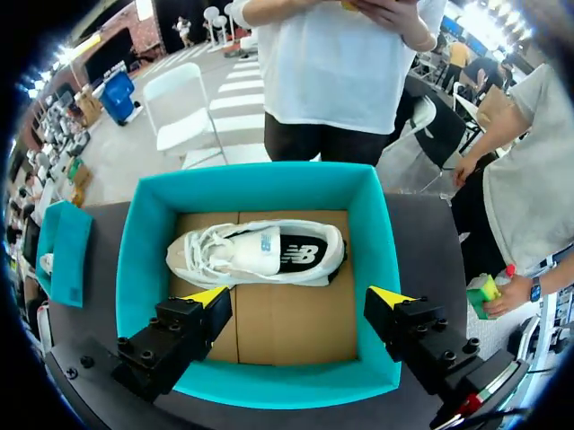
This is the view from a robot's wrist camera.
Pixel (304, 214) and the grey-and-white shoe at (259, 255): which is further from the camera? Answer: pixel (304, 214)
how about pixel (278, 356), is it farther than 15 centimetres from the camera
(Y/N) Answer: Y
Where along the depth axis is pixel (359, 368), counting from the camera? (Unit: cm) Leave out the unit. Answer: 20.5
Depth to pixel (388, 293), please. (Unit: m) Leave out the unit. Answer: 0.091
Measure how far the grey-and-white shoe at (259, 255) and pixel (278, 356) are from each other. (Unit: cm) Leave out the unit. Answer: 19.1
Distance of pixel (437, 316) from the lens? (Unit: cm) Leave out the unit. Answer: 5.7
